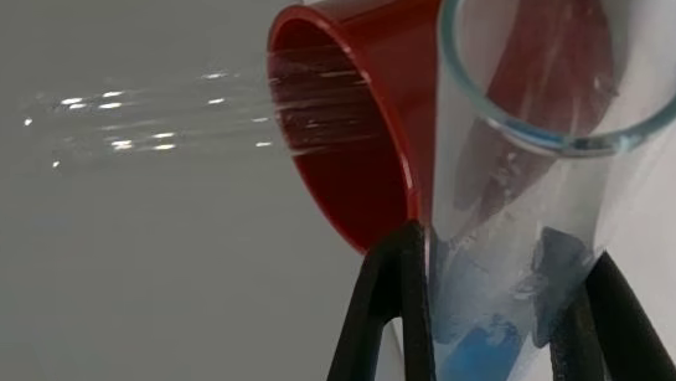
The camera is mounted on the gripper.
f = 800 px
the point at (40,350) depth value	422 mm
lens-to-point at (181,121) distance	430 mm
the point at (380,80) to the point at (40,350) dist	288 mm
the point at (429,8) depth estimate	231 mm
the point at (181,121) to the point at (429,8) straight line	226 mm
